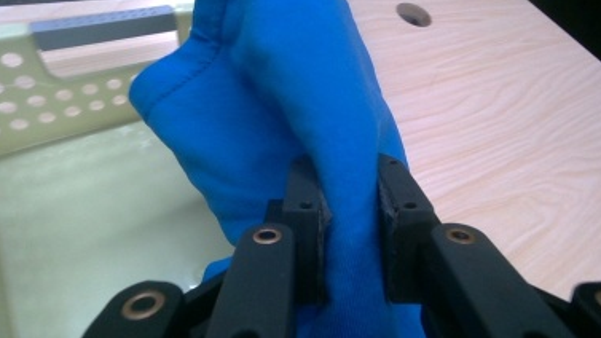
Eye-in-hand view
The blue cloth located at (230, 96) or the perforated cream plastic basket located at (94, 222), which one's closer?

The blue cloth

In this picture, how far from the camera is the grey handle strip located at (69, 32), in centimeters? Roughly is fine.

20 centimeters

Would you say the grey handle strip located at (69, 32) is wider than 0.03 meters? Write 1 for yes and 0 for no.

0

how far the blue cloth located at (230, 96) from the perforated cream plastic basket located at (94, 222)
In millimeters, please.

153 millimeters

